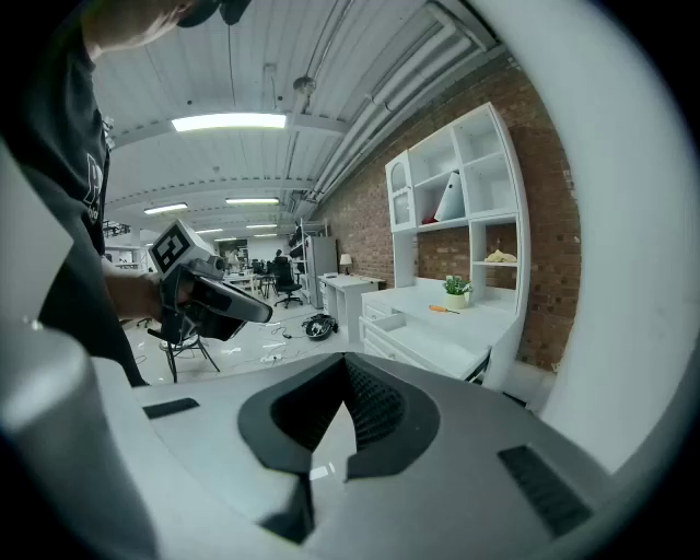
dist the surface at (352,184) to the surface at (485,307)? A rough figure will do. It's about 263 cm.
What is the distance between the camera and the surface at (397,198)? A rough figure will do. Its depth is about 131 cm.
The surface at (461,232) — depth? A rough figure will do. Its depth is about 113 cm.
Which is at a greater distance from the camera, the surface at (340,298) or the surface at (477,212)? Probably the surface at (340,298).
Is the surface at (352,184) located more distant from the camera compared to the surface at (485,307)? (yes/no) yes
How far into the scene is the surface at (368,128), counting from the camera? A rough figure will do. I'd estimate 152 cm.
